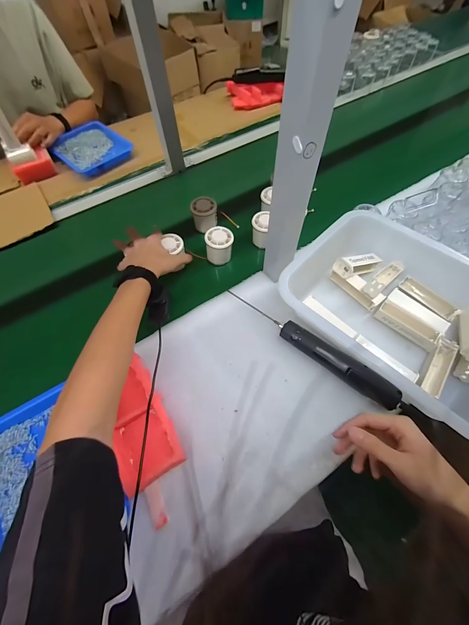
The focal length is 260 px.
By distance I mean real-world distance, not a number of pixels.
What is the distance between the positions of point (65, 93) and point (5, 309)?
2.438 ft

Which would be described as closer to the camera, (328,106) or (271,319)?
(328,106)

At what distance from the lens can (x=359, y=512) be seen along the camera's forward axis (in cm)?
55.6

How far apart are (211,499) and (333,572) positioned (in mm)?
274

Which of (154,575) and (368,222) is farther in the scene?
(368,222)

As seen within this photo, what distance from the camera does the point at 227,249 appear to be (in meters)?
0.548

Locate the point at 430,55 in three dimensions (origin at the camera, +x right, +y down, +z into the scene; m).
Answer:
(0.703, -0.924, 0.943)

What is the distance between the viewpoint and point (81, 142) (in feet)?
2.490

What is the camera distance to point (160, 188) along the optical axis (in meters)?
0.695

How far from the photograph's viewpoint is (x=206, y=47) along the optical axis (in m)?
1.776

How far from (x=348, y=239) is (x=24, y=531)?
22.70 inches

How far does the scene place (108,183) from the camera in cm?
69.5

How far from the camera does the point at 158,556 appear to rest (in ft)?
1.040

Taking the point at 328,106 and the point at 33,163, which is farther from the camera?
the point at 33,163

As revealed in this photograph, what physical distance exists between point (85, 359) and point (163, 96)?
586mm

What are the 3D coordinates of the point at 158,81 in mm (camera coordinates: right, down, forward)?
(-158, -482, 543)

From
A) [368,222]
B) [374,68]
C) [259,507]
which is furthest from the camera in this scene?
[374,68]

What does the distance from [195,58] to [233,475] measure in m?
2.293

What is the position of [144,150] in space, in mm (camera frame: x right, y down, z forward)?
(-255, -459, 739)

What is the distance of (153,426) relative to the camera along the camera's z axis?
14.74 inches

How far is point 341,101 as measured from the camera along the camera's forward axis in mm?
871

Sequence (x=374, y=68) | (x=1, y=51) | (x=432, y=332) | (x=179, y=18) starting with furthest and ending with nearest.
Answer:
(x=179, y=18)
(x=374, y=68)
(x=1, y=51)
(x=432, y=332)

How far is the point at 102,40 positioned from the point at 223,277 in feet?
7.666
